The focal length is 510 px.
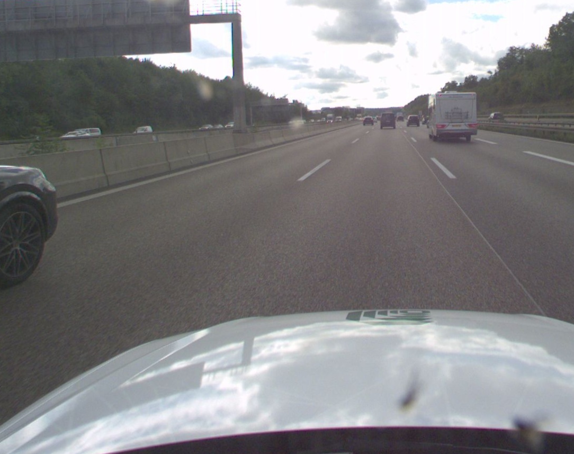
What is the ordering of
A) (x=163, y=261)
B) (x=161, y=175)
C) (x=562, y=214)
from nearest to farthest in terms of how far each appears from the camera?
(x=163, y=261)
(x=562, y=214)
(x=161, y=175)

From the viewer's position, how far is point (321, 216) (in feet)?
26.2

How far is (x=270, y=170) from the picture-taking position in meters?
15.1

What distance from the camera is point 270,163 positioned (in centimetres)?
1735

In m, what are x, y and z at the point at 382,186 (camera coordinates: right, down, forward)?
(2.03, -0.83, 10.89)

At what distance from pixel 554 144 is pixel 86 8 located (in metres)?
29.3

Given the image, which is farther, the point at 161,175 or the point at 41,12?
the point at 41,12

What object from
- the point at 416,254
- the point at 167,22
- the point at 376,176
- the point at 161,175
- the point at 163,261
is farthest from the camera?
the point at 167,22

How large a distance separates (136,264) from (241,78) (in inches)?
1073

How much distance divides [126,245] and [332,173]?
24.9 feet

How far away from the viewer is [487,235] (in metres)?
6.20

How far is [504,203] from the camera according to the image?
8063mm

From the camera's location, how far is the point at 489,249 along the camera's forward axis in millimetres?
5564

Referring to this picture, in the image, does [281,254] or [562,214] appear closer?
[281,254]

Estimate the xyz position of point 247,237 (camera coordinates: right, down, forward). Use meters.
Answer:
(-0.46, 0.10, 6.87)

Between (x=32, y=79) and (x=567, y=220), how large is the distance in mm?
87717

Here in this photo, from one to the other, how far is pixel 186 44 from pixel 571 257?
31070 millimetres

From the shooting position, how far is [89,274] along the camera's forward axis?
578 centimetres

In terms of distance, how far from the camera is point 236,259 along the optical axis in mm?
5879

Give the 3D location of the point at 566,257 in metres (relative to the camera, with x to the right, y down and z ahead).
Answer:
(2.88, 0.35, 5.08)

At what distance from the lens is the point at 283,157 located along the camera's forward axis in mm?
20249

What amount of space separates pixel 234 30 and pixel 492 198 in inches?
1014
